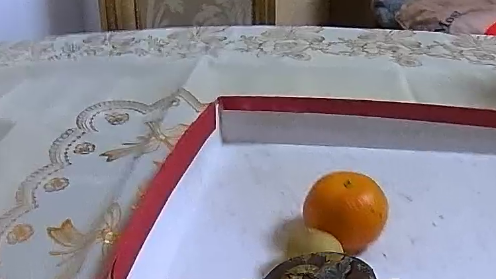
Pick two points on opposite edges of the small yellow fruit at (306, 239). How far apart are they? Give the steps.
Actual size ≈ 2.3 cm
Edge pixels: (286, 242), (333, 237)
Size in the image = sqrt((333 - 286)^2 + (242 - 237)^2) = 47 px
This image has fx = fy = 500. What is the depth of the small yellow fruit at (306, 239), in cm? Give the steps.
Distance = focal length * actual size / size in the image = 500 * 2.3 / 47 = 24.5 cm
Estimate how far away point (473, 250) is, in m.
0.259
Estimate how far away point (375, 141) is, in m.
0.344
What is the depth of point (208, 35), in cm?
58.7
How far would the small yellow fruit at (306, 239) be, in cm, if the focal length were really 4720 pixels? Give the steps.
Distance = focal length * actual size / size in the image = 4720 * 2.3 / 47 = 231.0 cm
